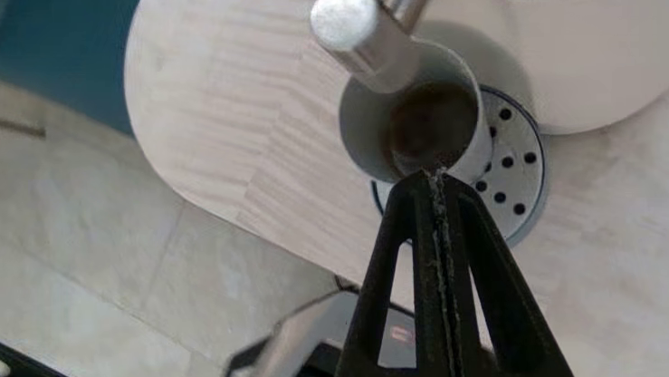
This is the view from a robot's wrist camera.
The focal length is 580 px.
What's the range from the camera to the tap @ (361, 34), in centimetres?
About 19.5 cm.
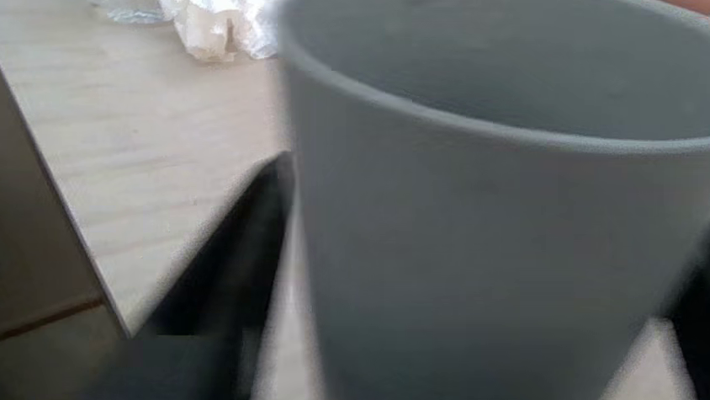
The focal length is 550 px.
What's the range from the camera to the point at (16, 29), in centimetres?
About 41.6 cm.
